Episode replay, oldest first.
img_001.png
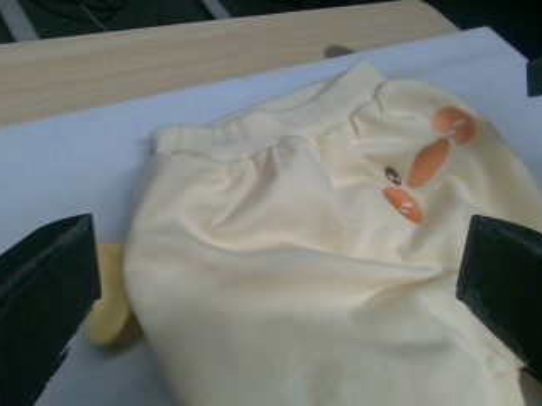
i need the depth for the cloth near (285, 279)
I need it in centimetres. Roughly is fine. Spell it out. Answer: Eighteen centimetres
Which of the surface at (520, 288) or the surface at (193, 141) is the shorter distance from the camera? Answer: The surface at (520, 288)
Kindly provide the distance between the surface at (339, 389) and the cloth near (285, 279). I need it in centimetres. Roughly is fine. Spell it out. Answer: Six centimetres
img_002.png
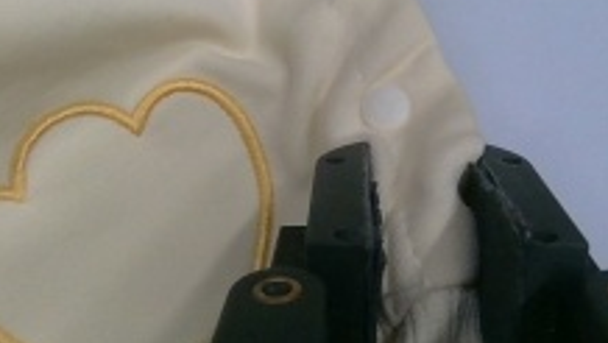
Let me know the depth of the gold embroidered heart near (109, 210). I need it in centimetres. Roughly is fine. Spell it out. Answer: Ten centimetres
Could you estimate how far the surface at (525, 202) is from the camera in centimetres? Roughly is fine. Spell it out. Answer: Eight centimetres
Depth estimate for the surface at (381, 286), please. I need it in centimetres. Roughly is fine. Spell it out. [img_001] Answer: Twenty centimetres
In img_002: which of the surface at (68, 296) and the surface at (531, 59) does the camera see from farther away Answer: The surface at (531, 59)
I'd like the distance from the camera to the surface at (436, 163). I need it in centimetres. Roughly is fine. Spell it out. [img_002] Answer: Nine centimetres
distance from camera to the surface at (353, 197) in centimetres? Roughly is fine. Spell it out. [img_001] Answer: Twenty-four centimetres
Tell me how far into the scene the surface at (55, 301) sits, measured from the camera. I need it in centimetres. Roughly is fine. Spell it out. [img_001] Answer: Seven centimetres
